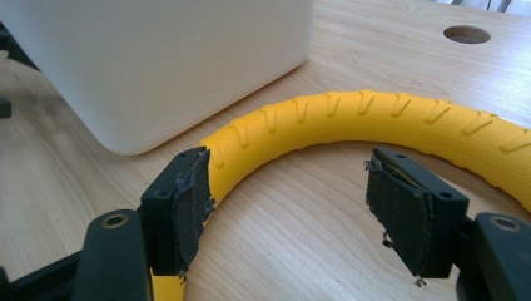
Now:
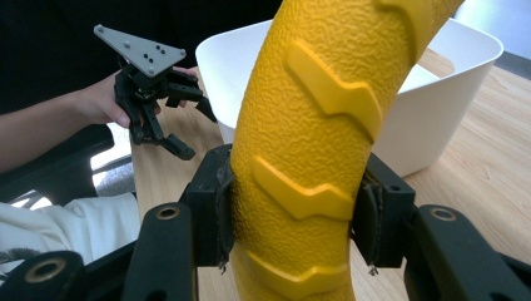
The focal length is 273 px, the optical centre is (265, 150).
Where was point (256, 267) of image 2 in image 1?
moved
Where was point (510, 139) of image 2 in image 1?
[367, 32]
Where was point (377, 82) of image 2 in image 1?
moved
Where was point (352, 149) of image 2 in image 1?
moved
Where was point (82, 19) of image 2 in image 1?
out of view
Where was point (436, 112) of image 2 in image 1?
out of view
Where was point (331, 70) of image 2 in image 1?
moved
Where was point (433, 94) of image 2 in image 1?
out of view
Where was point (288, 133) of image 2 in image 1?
moved
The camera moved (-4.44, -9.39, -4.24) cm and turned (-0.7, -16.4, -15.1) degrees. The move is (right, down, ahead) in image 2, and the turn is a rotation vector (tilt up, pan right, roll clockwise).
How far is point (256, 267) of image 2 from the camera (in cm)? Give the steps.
Match in image 1: it moved, so can't triangulate
Depth ≈ 8.1 cm
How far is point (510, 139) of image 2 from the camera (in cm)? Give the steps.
Match in image 1: (367, 32)
Lens distortion: small
Without the rotation = (367, 32) rotated by (0.7, 16.4, 15.1) degrees = (506, 53)
Shift in y = 53 - 139 = -86 px
Pixels from centre = 53 - 150 = -97 px
Depth = (focal length * move down - pixels from centre * move ahead) / shift = (273 * (-9.39) - (-97) * (-4.24)) / (-86) = (-2563.47 - 411.28) / (-86) = -2974.75 / (-86) = 34.6 cm
